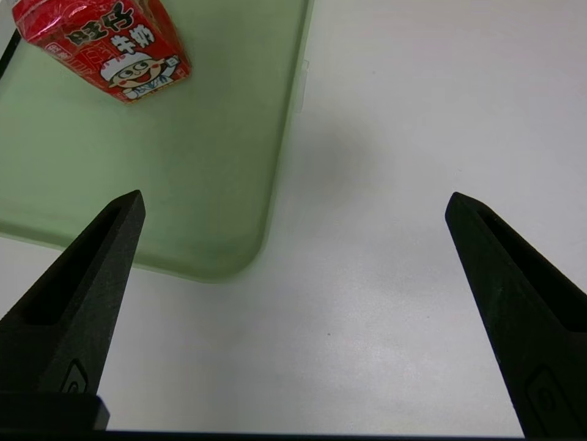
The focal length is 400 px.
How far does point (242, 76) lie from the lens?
0.236 metres

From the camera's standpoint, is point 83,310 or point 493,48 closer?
point 83,310

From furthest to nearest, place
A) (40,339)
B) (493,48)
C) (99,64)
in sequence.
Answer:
(493,48), (99,64), (40,339)

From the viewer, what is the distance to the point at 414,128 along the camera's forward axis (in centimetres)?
23.5

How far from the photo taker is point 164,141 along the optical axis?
0.787 ft

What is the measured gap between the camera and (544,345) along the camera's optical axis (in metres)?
0.078

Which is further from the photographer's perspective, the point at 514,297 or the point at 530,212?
the point at 530,212

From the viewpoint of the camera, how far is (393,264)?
23.9cm

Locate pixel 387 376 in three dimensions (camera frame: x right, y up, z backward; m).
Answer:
(0.056, -0.093, -0.242)

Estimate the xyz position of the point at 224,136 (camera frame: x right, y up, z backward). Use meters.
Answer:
(-0.042, 0.051, -0.238)

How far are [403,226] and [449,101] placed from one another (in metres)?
0.075

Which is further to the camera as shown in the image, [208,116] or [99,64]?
[208,116]

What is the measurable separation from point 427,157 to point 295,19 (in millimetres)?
111

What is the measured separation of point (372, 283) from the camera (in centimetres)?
24.0

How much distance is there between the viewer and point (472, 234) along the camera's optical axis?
0.107 m

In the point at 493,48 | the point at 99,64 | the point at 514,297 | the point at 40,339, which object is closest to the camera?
the point at 40,339

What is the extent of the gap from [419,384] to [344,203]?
11.7 cm

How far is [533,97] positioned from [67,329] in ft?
0.835

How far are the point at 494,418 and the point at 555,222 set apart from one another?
0.119m

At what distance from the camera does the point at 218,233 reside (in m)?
0.241

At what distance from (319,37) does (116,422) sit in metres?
0.275

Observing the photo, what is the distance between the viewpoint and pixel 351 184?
0.781ft

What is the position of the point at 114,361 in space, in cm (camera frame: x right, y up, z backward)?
(-11.8, -9.2, -24.9)
